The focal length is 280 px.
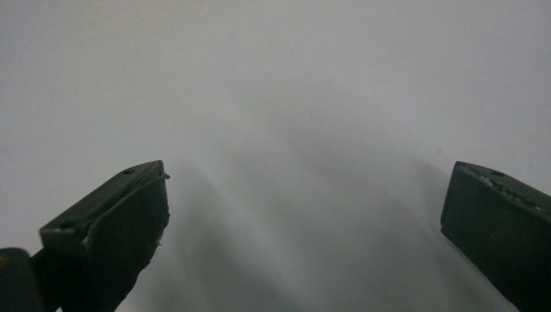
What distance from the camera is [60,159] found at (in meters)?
0.131

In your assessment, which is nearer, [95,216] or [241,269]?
[95,216]

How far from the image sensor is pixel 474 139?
123 millimetres

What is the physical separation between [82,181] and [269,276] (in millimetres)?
92

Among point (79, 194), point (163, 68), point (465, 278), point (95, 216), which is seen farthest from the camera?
point (163, 68)

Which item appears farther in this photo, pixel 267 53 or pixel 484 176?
pixel 267 53

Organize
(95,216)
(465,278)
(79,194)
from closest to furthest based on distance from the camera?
(95,216) < (465,278) < (79,194)

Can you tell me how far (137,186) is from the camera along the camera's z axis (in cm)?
7.4

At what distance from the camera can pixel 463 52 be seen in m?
0.147

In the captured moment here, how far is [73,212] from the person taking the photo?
0.061 meters

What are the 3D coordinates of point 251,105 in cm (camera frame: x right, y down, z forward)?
(-1.2, -2.4, 13.9)

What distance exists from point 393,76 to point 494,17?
0.249 feet

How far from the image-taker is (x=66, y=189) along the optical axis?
0.405 feet

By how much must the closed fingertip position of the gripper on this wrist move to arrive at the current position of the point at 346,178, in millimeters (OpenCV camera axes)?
(21, 3, 6)

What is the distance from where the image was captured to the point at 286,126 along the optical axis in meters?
0.132

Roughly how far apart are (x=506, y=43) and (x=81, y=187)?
22.2 centimetres

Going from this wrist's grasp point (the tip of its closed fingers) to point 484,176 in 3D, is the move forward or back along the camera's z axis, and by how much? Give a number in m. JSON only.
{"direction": "back", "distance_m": 0.038}

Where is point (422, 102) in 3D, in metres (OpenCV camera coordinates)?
(0.070, -0.026, 0.134)

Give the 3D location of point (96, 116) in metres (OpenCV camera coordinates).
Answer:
(-0.090, -0.020, 0.142)

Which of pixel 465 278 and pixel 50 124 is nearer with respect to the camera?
pixel 465 278

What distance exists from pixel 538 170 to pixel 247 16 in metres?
0.164

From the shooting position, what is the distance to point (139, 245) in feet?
0.239

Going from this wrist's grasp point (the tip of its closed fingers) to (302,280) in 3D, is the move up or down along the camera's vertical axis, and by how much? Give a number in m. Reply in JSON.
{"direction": "down", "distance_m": 0.038}

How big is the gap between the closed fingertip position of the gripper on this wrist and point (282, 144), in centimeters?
2.0

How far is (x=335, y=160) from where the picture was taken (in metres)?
0.122

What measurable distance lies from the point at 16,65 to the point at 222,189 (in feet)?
0.494
